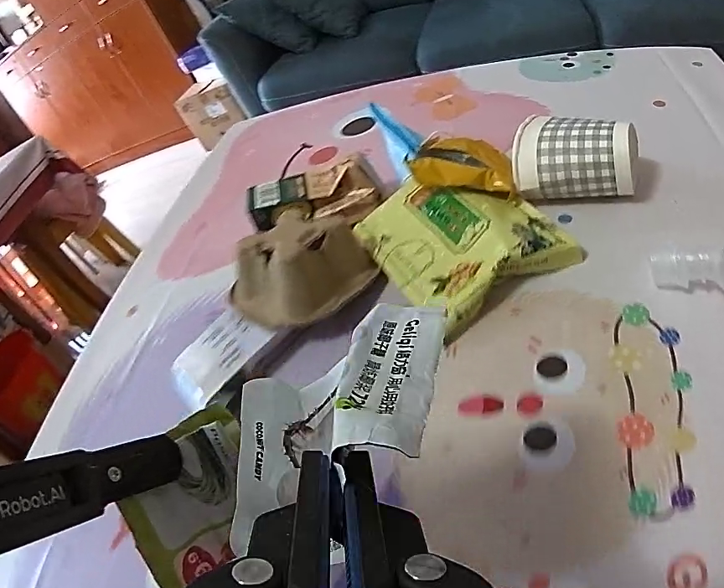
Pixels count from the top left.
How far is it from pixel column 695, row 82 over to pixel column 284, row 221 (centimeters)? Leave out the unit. 43.0
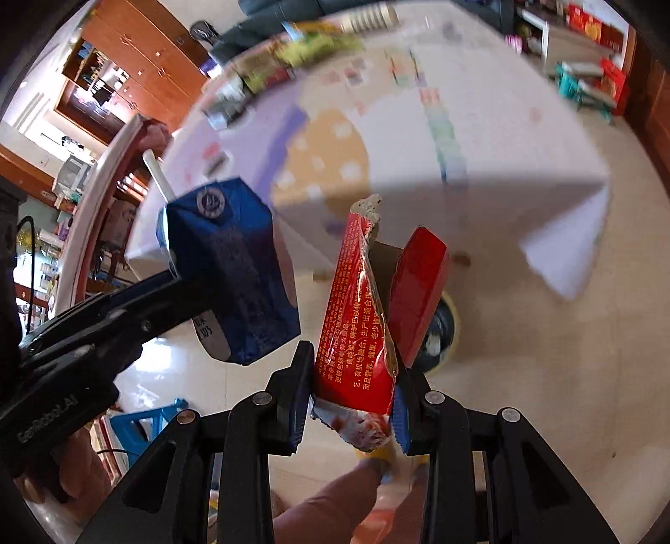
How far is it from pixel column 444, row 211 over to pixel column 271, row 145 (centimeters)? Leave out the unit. 20.9
